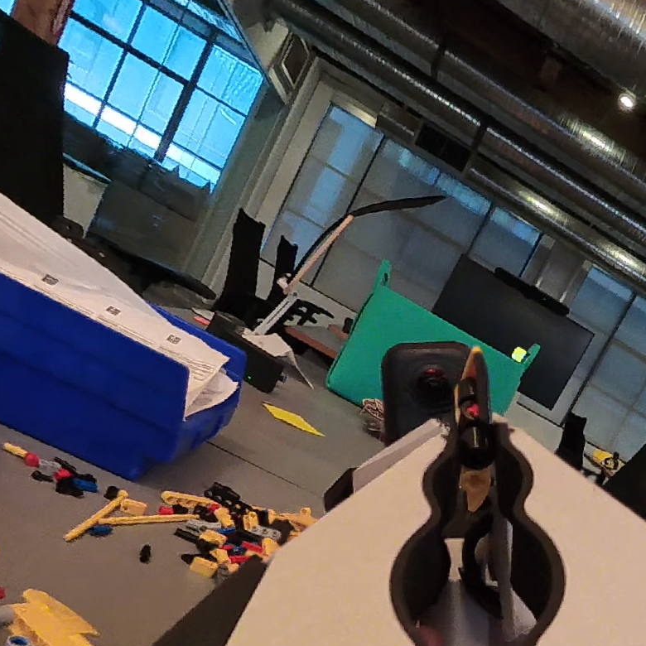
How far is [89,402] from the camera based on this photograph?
0.542 metres

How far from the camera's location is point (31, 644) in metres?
0.237

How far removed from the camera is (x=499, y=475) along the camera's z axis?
0.403 ft

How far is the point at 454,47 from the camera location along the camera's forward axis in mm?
5386

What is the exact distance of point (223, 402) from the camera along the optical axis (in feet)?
2.194

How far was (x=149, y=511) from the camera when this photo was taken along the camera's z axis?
50.3 cm

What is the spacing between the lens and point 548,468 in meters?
0.109

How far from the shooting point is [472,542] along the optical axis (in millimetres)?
218

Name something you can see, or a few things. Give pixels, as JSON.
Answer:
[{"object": "grey tabletop", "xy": [174, 597]}]
